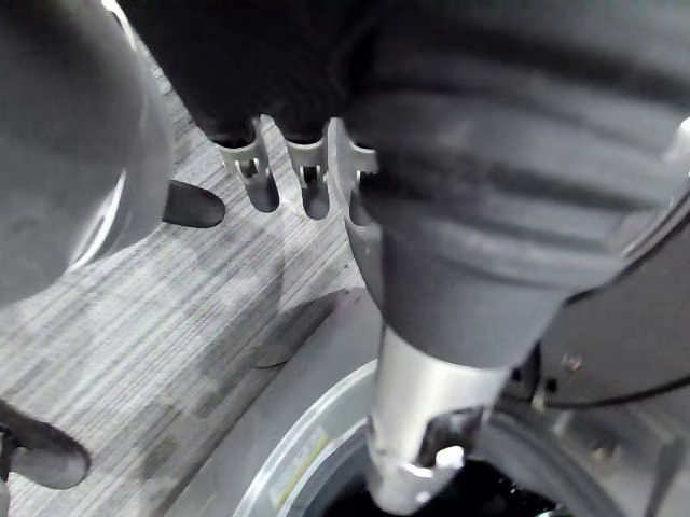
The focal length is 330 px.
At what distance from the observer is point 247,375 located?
577mm

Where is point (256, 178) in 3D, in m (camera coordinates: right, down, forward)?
(-0.043, -0.040, 0.147)

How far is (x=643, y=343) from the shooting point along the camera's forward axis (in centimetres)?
16.3

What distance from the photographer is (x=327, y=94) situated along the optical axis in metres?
0.065

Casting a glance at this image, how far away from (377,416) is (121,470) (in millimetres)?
593

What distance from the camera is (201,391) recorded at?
1.793 feet

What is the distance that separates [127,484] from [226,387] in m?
0.194

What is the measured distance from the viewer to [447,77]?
0.062 metres

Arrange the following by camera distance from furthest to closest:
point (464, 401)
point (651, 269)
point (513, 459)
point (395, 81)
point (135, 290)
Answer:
point (135, 290), point (513, 459), point (651, 269), point (464, 401), point (395, 81)

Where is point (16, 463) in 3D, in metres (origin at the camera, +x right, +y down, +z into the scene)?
(-0.454, 0.265, 0.433)

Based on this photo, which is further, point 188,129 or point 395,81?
point 188,129

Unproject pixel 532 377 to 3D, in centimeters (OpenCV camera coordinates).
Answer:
(12.5, 7.7, 22.8)

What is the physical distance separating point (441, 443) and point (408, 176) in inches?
3.26

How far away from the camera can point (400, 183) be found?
0.077 metres

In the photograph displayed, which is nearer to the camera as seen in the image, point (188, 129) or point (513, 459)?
point (513, 459)

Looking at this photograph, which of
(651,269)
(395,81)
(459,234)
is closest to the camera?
(395,81)

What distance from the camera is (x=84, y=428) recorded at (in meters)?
0.482

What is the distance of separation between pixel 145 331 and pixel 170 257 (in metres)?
0.120

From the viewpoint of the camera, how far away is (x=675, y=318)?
0.148m

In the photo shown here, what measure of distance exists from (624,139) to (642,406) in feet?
0.680

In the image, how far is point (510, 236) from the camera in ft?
0.230

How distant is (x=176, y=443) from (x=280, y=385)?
0.186 metres

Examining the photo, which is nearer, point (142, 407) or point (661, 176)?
point (661, 176)
